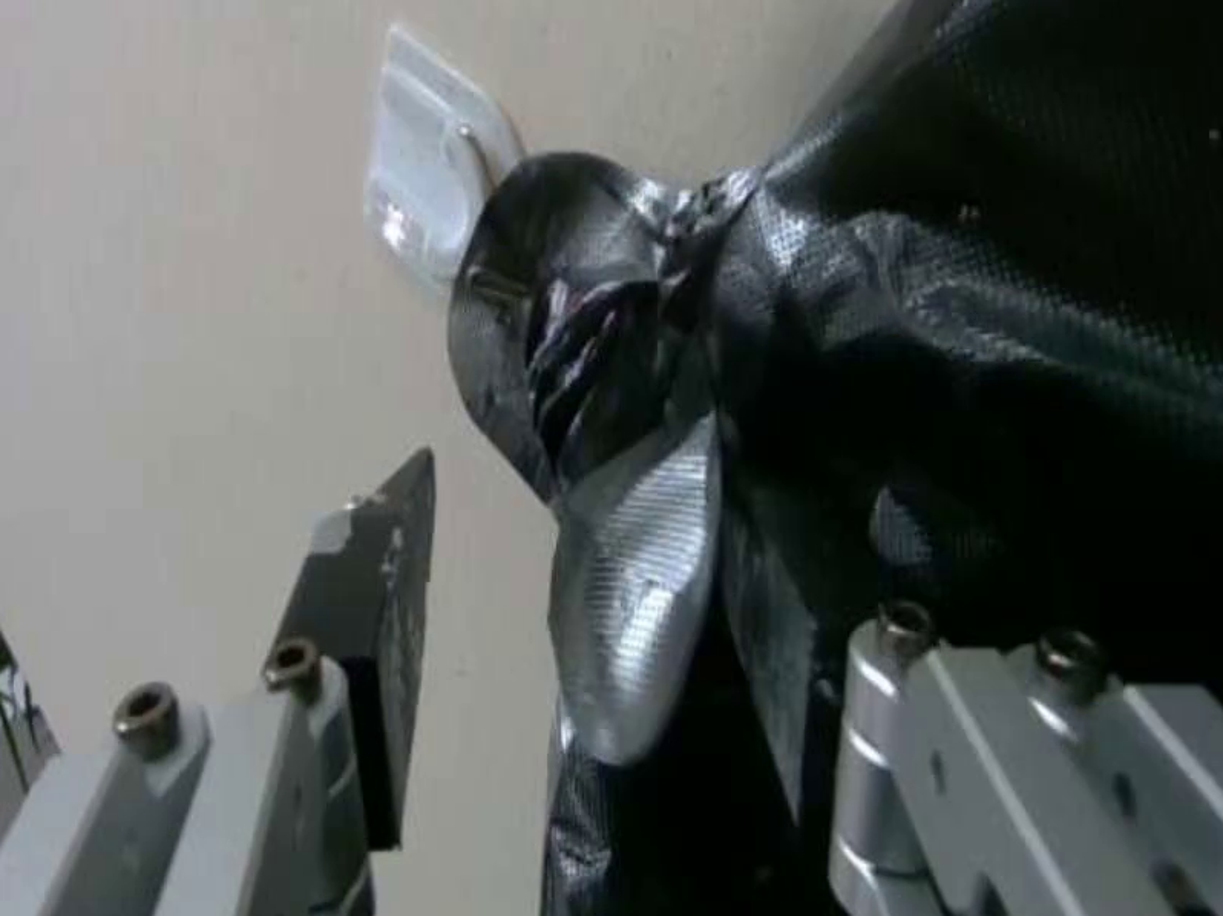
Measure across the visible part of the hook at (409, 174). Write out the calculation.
Actual span ~ 4.8 cm
Endpoints: (377, 232), (465, 76)
Apparent span = sqrt((465 - 377)**2 + (232 - 76)**2) = 179 px
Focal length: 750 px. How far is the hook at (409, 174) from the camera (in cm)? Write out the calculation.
Depth = focal length * actual span / apparent span = 750 * 4.8 / 179 = 20.1 cm
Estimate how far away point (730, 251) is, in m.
0.116
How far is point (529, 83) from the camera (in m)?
0.177
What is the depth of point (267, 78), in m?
0.238
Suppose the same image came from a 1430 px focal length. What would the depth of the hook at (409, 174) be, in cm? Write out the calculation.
Depth = focal length * actual span / apparent span = 1430 * 4.8 / 179 = 38.3 cm
